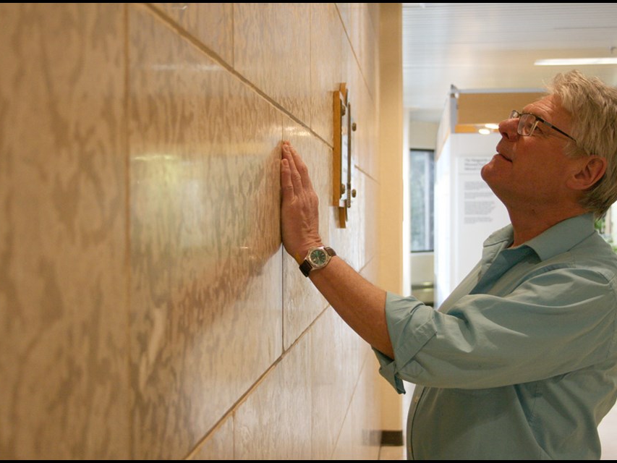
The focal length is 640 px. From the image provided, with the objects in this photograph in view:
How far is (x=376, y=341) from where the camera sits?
1.48 m

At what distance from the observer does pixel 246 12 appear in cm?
108

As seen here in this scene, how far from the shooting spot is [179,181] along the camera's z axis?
30.4 inches

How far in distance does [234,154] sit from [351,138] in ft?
5.55

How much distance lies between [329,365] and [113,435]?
5.45 ft

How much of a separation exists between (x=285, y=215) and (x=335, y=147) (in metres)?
0.87

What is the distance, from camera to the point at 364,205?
3.71 m

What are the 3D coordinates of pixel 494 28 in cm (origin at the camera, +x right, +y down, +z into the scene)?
(223, -244, 761)

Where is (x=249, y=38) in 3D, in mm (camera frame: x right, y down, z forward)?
(-102, -332, 1096)

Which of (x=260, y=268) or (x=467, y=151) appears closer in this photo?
(x=260, y=268)

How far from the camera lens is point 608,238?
1367cm

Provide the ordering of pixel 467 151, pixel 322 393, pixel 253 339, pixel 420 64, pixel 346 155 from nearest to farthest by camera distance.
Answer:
pixel 253 339 < pixel 322 393 < pixel 346 155 < pixel 467 151 < pixel 420 64

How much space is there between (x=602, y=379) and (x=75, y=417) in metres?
1.47

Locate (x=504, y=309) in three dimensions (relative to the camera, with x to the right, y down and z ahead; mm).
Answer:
(452, 179, 1461)

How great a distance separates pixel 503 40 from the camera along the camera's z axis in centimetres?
810

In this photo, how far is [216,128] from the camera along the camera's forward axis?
36.4 inches

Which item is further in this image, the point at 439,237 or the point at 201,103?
the point at 439,237

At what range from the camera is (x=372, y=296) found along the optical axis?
1.46m

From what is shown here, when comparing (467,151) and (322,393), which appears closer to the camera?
(322,393)

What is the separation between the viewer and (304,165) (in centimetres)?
153

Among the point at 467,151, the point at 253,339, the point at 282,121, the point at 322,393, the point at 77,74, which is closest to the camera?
the point at 77,74

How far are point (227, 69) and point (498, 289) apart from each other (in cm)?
115

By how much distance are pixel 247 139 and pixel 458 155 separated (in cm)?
580
